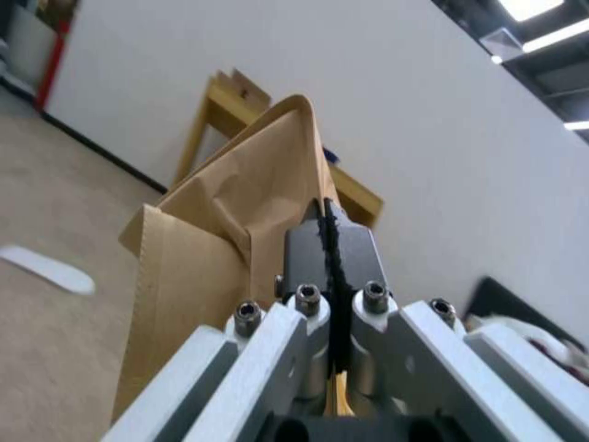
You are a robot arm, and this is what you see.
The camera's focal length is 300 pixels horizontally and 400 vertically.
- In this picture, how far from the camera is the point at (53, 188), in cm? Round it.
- about 145 cm
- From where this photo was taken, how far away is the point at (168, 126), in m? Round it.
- about 2.29 m
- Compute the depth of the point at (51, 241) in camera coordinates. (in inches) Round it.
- about 44 in
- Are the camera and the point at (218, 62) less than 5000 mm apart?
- yes
